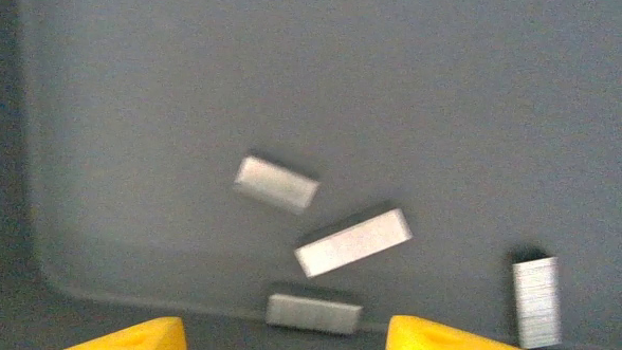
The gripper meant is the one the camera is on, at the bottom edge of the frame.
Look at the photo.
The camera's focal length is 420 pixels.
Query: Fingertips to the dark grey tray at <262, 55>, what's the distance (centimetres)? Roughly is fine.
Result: 9 centimetres
